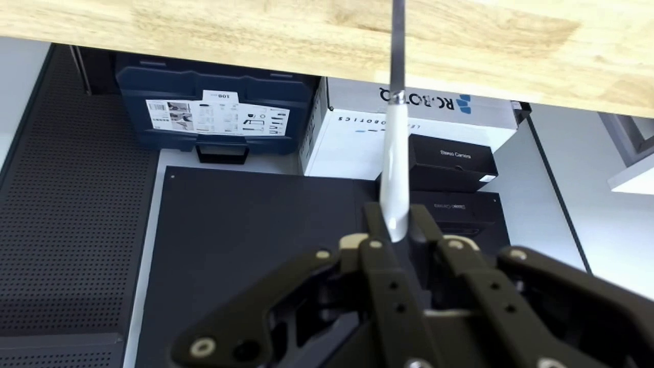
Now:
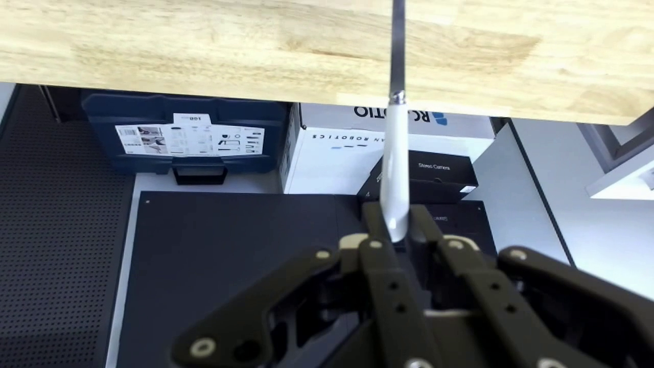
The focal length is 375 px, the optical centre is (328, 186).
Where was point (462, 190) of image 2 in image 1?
[481, 179]
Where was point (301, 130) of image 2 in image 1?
[328, 111]
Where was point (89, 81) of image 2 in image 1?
[142, 47]
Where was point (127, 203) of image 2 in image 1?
[151, 177]
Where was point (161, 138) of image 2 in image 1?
[189, 115]
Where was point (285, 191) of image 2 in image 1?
[305, 173]
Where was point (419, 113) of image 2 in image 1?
[443, 101]
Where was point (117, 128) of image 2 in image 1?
[148, 102]
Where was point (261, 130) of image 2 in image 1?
[286, 111]
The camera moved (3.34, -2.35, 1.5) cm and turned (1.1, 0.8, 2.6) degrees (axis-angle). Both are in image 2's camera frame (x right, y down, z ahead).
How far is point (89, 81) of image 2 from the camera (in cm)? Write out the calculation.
Match in image 1: (142, 47)
Lens distortion: small
Without the rotation = (142, 47) rotated by (-1.1, -0.8, -2.6) degrees = (131, 63)
Shift in x = 131 - 89 = 42 px
Pixels from centre = 131 - 328 = -197 px
Depth = (focal length × move right - pixels from centre × move ahead) / shift = (375 × 3.34 - (-197) × 1.5) / 42 = (1252.5 - (-295.5)) / 42 = 1548 / 42 = 36.9 cm
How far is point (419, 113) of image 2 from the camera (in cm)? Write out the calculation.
Match in image 1: (443, 101)
Lens distortion: small
Without the rotation = (443, 101) rotated by (-1.1, -0.8, -2.6) degrees = (433, 104)
Shift in x = 433 - 419 = 14 px
Pixels from centre = 433 - 328 = 105 px
Depth = (focal length × move right - pixels from centre × move ahead) / shift = (375 × 3.34 - 105 × 1.5) / 14 = (1252.5 - 157.5) / 14 = 1095 / 14 = 78.2 cm
